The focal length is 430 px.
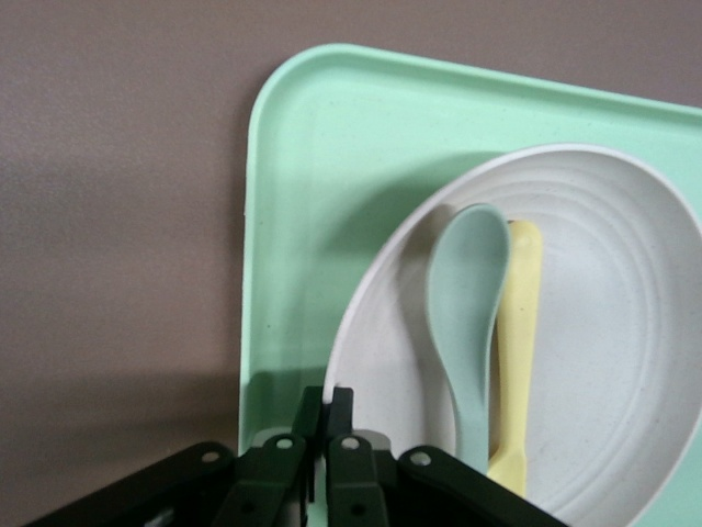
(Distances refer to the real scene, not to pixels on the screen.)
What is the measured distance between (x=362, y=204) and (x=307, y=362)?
66 millimetres

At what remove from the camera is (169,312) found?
0.517 ft

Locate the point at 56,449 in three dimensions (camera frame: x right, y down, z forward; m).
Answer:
(-0.109, 0.067, 0.155)

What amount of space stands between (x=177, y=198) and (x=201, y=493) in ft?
0.319

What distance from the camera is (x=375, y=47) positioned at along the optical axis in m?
0.162

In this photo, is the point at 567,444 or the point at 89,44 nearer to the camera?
the point at 89,44

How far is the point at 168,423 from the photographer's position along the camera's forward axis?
164mm

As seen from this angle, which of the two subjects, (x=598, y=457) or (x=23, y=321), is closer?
(x=23, y=321)

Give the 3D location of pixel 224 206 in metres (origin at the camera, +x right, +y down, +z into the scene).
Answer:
(-0.048, -0.023, 0.157)

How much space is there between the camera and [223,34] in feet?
0.482

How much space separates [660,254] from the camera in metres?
0.195

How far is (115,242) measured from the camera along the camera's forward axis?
14.9 cm

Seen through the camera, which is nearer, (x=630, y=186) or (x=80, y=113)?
(x=80, y=113)

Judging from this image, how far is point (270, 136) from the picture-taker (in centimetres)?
14.9

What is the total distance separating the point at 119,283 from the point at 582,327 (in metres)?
0.207

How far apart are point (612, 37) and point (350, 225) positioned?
0.149 m

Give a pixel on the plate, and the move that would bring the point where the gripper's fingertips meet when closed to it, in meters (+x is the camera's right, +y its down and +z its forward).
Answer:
(614, 329), offset (0.142, -0.031, 0.049)

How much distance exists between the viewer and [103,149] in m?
0.143
